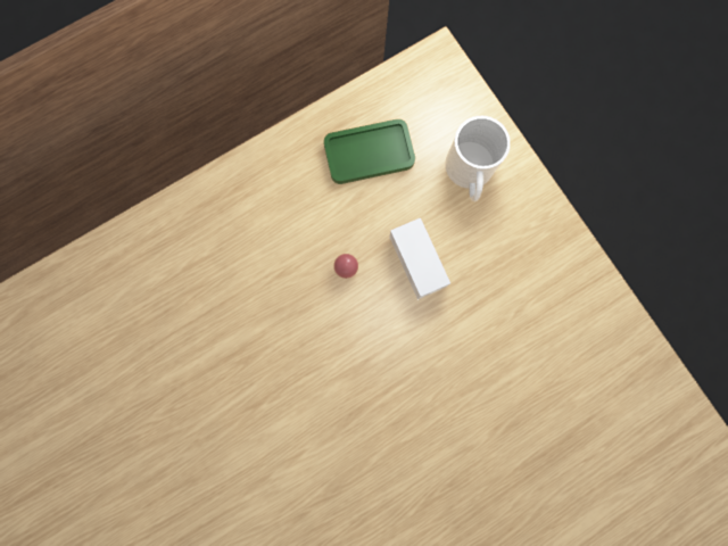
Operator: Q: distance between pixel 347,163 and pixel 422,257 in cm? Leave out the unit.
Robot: 21
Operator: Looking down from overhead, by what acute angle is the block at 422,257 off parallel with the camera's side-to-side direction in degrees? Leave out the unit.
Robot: 66
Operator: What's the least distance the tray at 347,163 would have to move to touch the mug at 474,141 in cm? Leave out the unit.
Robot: 5
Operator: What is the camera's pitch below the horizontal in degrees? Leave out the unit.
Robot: 81
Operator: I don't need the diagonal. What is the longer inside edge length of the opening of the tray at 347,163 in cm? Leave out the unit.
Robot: 13
